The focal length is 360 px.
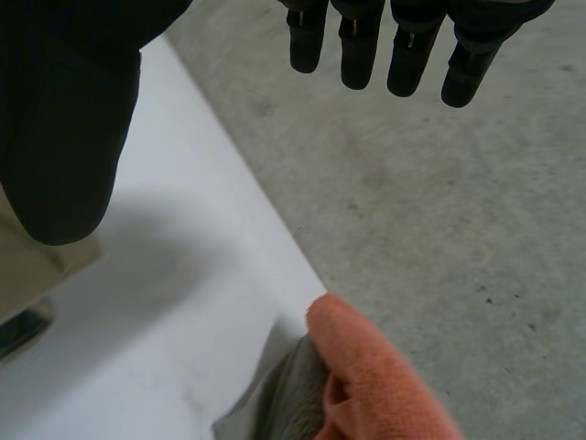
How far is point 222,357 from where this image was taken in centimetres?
24.9

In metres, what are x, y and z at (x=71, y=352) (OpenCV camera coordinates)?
(-0.096, 0.060, 0.157)

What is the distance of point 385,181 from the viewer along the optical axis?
0.543 meters

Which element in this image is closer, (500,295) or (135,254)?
(135,254)

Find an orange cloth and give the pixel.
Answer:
(385, 376)

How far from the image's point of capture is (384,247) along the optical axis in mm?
562

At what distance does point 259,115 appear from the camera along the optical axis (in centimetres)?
55.7

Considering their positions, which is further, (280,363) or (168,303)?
(280,363)

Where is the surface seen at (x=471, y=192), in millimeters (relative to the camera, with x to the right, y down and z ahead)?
(265, -35, 525)

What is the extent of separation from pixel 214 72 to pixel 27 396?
0.512 m

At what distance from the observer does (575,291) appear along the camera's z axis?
20.66 inches

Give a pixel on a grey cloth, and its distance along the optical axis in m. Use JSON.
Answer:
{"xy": [284, 394], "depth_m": 0.236}

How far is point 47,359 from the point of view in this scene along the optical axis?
0.147 metres

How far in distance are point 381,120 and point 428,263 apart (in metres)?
0.229

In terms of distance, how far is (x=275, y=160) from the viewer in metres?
0.566

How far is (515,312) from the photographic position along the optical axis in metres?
0.545

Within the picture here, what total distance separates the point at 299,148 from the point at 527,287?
40.1cm

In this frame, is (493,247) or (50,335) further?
(493,247)

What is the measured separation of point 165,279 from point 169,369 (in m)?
0.061
